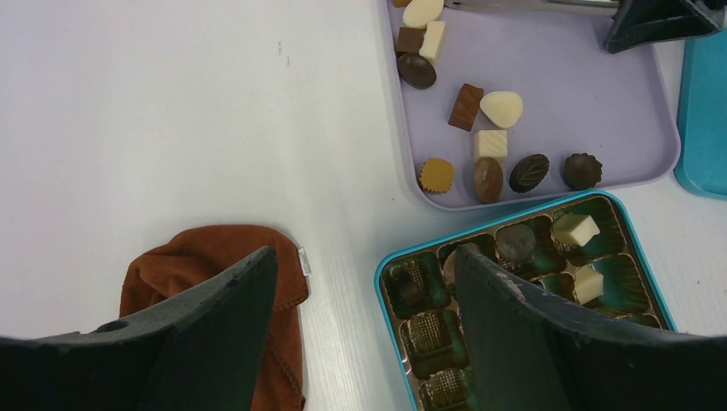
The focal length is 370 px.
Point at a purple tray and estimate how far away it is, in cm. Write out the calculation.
Location: (597, 113)
Edges: (405, 116), (661, 81)
Apparent size = sqrt((661 - 405)^2 + (116 - 81)^2) = 258 px
True size ≈ 22.1 cm
Distance = focal length * true size / apparent size = 370 * 22.1 / 258 = 31.7 cm
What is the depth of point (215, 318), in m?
0.087
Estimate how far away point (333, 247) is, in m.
0.320
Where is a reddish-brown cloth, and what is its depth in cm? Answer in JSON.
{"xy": [205, 248], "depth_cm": 31.5}
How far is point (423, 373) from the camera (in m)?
0.262
